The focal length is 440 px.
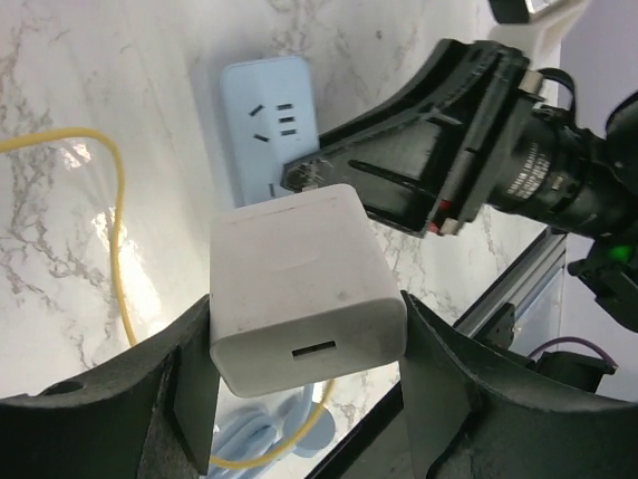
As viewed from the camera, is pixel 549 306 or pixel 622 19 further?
pixel 549 306

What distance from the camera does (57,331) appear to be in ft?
0.660

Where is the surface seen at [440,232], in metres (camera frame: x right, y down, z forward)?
(0.067, -0.004, 0.242)

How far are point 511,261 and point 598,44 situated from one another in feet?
0.968

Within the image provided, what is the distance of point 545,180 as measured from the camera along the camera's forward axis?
239 mm

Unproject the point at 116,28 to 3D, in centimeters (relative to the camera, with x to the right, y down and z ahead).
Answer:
(-8.9, -9.3, 19.3)

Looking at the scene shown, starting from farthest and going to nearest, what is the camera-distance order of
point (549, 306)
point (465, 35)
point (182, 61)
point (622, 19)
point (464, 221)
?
1. point (549, 306)
2. point (622, 19)
3. point (465, 35)
4. point (464, 221)
5. point (182, 61)

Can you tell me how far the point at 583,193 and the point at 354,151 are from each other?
0.438 feet

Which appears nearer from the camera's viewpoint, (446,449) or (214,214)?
(446,449)

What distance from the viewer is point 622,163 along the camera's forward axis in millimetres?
224

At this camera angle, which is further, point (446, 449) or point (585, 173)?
point (585, 173)

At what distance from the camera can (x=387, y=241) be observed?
0.369 metres

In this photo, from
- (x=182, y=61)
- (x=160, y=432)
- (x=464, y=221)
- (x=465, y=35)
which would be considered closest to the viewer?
(x=160, y=432)

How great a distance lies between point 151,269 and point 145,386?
16.4 cm

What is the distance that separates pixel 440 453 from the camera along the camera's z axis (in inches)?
3.62

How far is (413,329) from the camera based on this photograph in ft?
0.387

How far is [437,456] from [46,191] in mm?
184

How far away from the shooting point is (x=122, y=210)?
0.211m

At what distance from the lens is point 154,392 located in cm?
7.6

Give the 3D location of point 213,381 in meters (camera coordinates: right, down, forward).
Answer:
(-0.029, 0.039, 0.118)

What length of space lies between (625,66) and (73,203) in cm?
63.8

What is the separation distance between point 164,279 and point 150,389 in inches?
6.60

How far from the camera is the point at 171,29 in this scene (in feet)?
0.690
